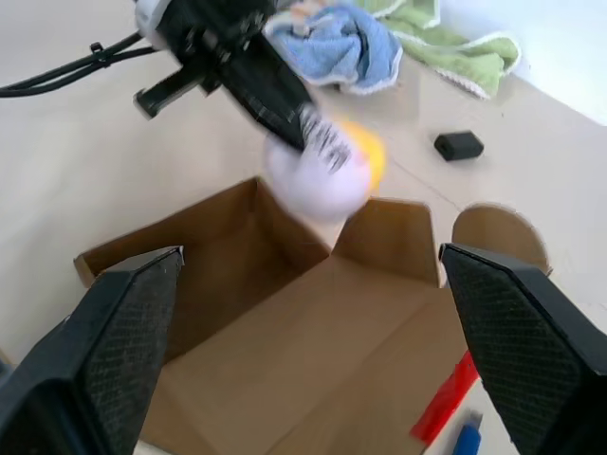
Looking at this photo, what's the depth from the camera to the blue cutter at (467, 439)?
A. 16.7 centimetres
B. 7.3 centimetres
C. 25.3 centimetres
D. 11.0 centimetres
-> C.
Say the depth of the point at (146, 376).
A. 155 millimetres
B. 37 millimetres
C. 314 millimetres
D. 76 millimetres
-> D.
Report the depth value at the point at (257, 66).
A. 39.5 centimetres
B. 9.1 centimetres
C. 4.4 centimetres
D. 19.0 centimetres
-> D.
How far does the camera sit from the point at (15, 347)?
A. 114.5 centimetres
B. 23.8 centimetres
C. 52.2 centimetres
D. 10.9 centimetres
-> B.
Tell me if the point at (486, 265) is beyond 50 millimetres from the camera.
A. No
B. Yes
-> B.
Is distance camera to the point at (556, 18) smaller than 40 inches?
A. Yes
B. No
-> A.
